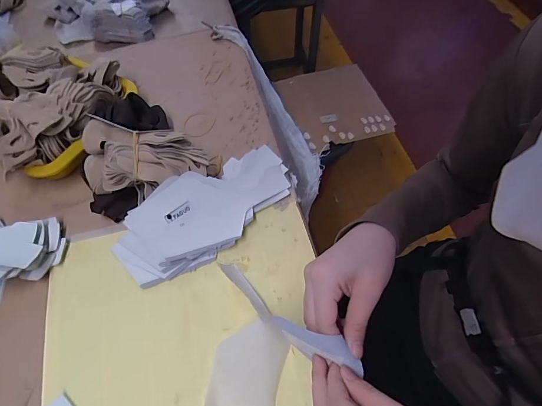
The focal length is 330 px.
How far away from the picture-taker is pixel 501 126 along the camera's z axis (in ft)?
0.963

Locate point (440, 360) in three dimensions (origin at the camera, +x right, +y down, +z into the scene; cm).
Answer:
(21.0, 19.7, 41.0)

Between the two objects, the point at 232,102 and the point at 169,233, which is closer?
the point at 169,233

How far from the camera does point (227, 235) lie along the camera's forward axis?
15.81 inches

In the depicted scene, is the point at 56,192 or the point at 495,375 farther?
the point at 56,192

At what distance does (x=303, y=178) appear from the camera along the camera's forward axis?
75.2 cm

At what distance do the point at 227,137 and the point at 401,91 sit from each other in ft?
4.810

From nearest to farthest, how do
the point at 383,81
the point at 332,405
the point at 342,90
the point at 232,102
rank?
the point at 332,405 → the point at 232,102 → the point at 342,90 → the point at 383,81

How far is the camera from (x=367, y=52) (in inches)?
70.29

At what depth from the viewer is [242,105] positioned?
523mm

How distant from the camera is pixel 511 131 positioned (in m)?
0.283

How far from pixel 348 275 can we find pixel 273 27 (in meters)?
1.376

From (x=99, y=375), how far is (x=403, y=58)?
1.850 m

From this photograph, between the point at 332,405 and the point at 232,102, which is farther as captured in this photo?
the point at 232,102

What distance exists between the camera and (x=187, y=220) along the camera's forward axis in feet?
1.301

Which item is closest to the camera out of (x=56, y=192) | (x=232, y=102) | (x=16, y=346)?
(x=16, y=346)

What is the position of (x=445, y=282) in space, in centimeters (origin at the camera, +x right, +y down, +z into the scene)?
(23.7, 10.9, 44.9)

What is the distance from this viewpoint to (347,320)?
280 millimetres

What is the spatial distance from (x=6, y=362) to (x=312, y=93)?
1003mm

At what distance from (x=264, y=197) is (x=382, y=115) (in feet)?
2.408

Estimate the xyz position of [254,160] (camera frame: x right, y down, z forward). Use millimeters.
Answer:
(-23, -58, 453)

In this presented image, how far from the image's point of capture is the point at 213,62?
574mm

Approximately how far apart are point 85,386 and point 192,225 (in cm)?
19.6
